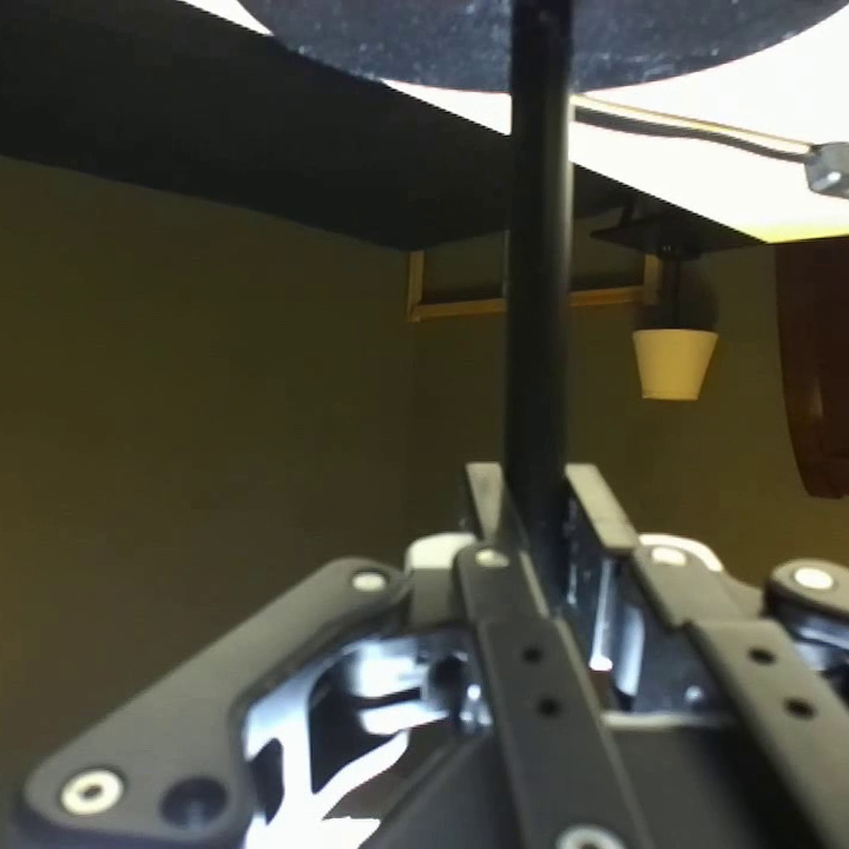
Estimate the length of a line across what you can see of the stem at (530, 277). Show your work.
True size: about 1.2 cm
Endpoints: (507, 277), (570, 278)
Size in pixels = sqrt((570 - 507)^2 + (278 - 277)^2) = 63 px
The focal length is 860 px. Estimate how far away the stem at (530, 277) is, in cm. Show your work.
Distance = focal length * true size / size in pixels = 860 * 1.2 / 63 = 16.4 cm
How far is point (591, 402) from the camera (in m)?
2.733
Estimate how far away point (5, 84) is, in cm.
186.3
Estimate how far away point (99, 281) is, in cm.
256.3
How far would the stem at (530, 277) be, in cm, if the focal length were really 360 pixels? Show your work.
Distance = focal length * true size / size in pixels = 360 * 1.2 / 63 = 6.9 cm
